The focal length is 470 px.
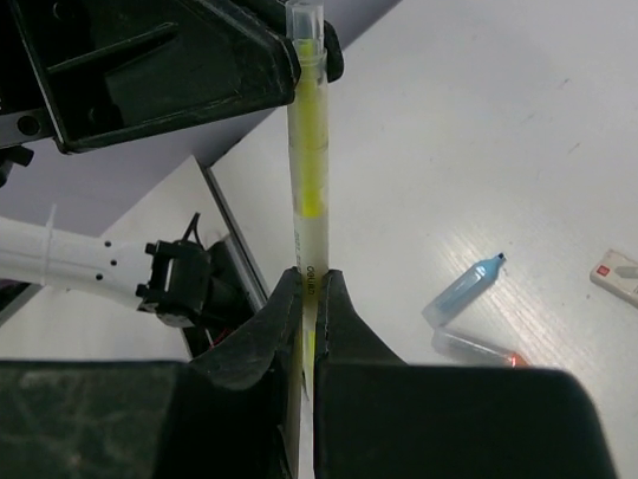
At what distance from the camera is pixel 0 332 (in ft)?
2.855

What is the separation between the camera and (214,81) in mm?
112

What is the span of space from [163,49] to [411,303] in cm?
42.6

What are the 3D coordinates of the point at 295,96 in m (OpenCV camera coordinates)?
(-0.006, -0.034, 0.110)

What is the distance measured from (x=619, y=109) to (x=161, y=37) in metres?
0.507

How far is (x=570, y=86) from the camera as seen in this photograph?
505mm

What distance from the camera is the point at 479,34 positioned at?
59.5 centimetres

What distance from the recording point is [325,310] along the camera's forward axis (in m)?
0.105

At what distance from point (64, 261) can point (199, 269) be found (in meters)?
0.132

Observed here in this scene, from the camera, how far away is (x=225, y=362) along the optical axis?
7.6 centimetres

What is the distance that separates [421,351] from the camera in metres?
0.479

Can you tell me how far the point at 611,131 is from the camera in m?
0.464

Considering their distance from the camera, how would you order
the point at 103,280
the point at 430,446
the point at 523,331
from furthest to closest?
the point at 103,280 → the point at 523,331 → the point at 430,446

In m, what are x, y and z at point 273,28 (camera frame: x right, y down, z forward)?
(-0.011, -0.051, 0.110)

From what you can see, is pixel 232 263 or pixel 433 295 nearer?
pixel 433 295

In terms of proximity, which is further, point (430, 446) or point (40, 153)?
point (40, 153)

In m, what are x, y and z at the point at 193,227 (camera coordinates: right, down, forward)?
(-0.187, -0.018, 0.697)

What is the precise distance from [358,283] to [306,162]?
436 millimetres

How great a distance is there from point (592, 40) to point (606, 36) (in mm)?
15

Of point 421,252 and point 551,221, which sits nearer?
point 551,221

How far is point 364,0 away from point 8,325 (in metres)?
0.849

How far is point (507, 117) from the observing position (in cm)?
53.0

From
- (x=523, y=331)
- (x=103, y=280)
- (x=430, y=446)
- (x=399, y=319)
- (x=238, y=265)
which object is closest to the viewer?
(x=430, y=446)
